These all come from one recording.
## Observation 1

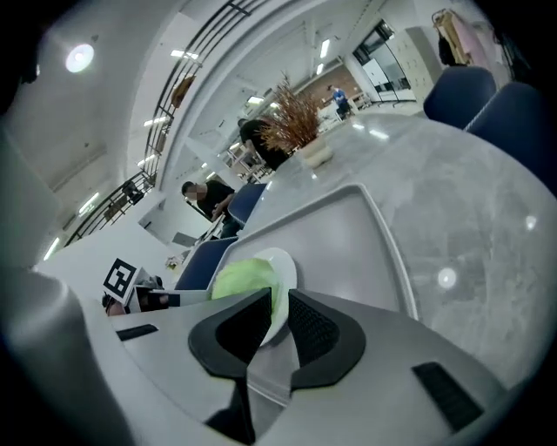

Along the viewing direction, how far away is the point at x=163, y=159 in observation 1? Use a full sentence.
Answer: The range from the camera to the point at x=163, y=159 in observation 1 is 254.3cm.
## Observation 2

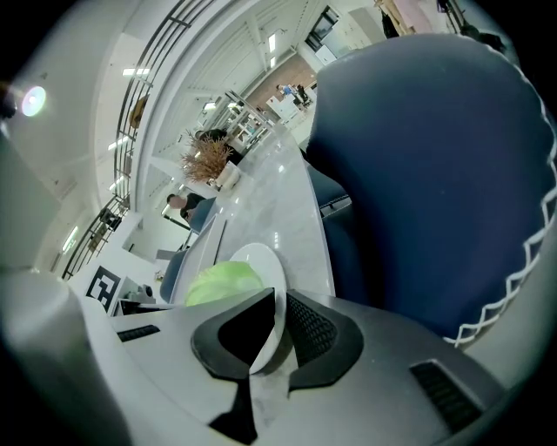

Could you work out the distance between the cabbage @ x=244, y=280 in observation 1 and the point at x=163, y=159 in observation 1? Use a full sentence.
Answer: Between the cabbage @ x=244, y=280 in observation 1 and the point at x=163, y=159 in observation 1, the distance is 421.7cm.
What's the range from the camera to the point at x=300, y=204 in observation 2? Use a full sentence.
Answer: The point at x=300, y=204 in observation 2 has a depth from the camera of 16.1cm.
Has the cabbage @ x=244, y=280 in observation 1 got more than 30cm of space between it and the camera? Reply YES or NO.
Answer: NO.
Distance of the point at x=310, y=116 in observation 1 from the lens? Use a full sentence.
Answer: The range from the camera to the point at x=310, y=116 in observation 1 is 29.7cm.
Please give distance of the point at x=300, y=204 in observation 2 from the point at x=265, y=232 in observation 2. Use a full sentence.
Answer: distance from the point at x=300, y=204 in observation 2 to the point at x=265, y=232 in observation 2 is roughly 6.4cm
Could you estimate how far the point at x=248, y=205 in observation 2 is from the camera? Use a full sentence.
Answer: Looking through the camera, the point at x=248, y=205 in observation 2 is about 29.6cm away.
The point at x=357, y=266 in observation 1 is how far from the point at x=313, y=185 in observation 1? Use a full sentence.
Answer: The point at x=313, y=185 in observation 1 and the point at x=357, y=266 in observation 1 sit about 26.6cm from each other.
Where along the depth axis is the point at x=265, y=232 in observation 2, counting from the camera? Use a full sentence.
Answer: From where the picture was taken, the point at x=265, y=232 in observation 2 is about 18.8cm away.
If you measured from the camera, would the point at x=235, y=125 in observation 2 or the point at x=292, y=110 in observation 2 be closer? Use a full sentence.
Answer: The point at x=235, y=125 in observation 2 and the point at x=292, y=110 in observation 2 differ in depth, and the closer of them is the point at x=235, y=125 in observation 2.
